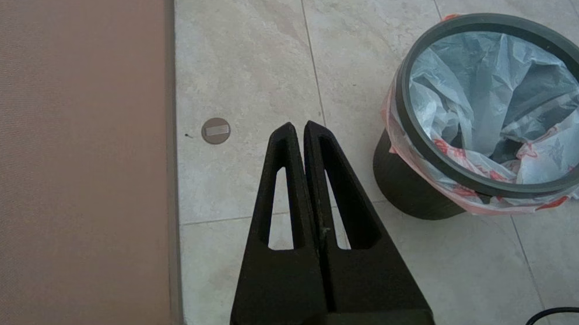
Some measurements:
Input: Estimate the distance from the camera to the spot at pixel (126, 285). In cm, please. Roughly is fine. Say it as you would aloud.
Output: Forty-five centimetres.
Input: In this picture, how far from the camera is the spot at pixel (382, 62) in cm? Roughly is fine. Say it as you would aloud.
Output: Eighty-five centimetres.
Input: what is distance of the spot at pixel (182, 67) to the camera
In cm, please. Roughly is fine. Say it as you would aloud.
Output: Eighty-two centimetres.
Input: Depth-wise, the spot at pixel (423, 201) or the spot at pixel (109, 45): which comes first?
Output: The spot at pixel (109, 45).
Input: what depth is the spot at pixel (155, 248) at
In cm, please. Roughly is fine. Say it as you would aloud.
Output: Fifty-six centimetres.
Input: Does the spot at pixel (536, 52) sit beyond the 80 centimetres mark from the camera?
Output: No.
